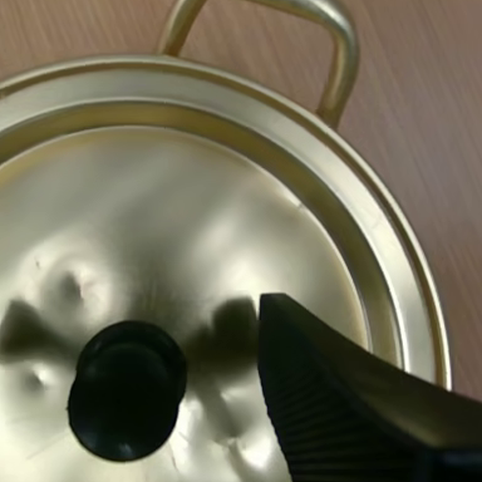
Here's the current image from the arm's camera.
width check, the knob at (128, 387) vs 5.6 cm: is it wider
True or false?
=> False.
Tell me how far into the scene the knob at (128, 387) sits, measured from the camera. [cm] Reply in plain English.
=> The estimated depth of the knob at (128, 387) from the camera is 10.5 cm.
